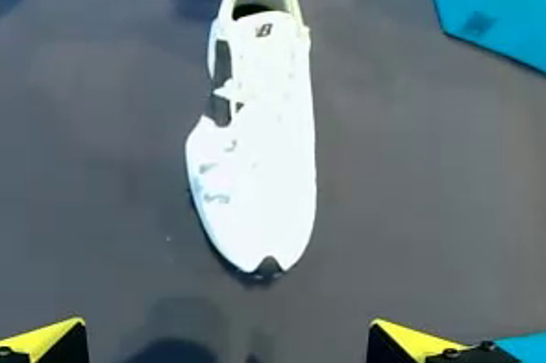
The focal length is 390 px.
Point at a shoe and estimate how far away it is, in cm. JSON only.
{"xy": [250, 147], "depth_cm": 29.5}
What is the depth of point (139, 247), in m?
0.333
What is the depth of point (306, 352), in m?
0.314
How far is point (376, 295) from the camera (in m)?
0.336
